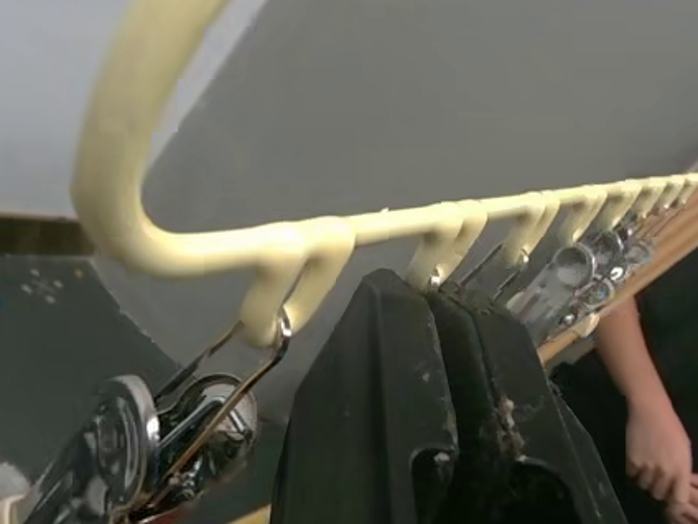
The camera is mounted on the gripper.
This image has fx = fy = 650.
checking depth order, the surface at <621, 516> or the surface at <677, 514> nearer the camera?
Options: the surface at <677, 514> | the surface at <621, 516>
the surface at <621, 516>

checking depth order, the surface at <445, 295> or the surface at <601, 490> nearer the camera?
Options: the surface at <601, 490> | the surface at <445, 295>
the surface at <601, 490>

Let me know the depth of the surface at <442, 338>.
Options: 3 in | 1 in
3 in

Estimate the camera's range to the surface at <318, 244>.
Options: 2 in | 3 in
3 in

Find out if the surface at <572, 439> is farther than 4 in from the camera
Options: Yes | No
No

